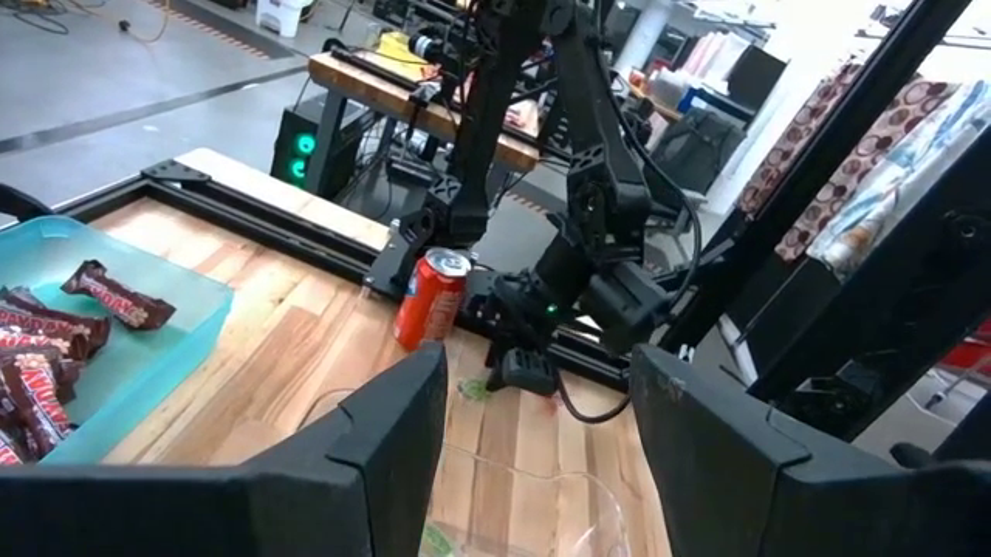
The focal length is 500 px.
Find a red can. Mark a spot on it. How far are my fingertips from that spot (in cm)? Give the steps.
Where the fingertips would meet: at (545, 370), depth ~ 11.0 cm
Red can: at (435, 291), depth ~ 57.0 cm
Ahead = object depth - fingertip depth = 57.0 - 11.0 = 46.0 cm
Right of the fingertips ~ -8.1 cm
Down from the fingertips ~ -0.9 cm
Straight-line distance = sqrt(ahead**2 + right**2 + down**2) = sqrt(46.0**2 + (-8.1)**2 + (-0.9)**2) = 46.7 cm
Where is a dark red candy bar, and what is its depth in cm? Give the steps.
Pixel: (143, 311)
Edge pixels: (74, 273), (164, 323)
Size in the image = sqrt((164 - 74)**2 + (323 - 273)**2) = 103 px
True size ~ 9.1 cm
Distance = focal length * true size / size in the image = 500 * 9.1 / 103 = 44.2 cm
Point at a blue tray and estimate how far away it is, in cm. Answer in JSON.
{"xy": [126, 361], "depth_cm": 44.5}
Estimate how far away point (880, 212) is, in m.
2.454
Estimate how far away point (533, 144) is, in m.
1.768
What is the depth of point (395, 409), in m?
0.073
